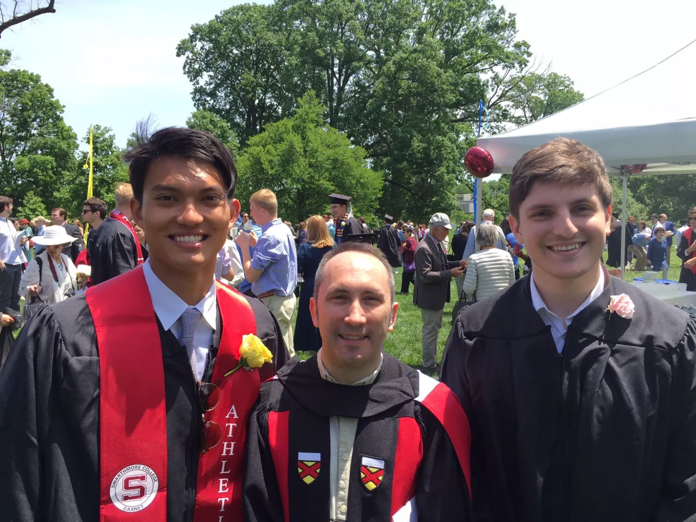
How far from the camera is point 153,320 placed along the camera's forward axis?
1.84 meters

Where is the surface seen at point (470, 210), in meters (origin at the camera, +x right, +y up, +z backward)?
(4.35, 1.78, -19.11)

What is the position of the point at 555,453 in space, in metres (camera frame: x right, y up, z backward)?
(0.69, -0.64, -1.79)

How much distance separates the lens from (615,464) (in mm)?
1728

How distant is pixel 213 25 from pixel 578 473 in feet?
131

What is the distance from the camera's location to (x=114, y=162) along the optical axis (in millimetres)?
26859

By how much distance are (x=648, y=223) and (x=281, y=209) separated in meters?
32.6

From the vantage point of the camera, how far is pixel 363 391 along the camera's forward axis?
6.29 ft

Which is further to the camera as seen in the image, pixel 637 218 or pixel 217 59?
pixel 637 218

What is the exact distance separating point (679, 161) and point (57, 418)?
544cm

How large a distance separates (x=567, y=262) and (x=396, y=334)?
23.2 feet

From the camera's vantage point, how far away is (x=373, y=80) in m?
33.6

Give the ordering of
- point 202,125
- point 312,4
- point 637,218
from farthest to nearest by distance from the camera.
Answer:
point 637,218 > point 312,4 > point 202,125

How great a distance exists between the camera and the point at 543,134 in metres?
5.23

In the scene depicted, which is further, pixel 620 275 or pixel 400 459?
pixel 620 275

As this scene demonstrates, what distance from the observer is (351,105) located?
111ft

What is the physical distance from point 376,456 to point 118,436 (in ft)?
2.74

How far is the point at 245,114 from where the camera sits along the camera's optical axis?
3728cm

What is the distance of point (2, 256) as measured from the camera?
895 cm

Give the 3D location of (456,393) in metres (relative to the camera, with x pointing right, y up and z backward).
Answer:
(0.42, -0.51, -2.07)

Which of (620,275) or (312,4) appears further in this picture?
(312,4)

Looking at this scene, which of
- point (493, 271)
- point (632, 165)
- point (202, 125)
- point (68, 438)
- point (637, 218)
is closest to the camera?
point (68, 438)

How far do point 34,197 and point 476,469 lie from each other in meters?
35.4
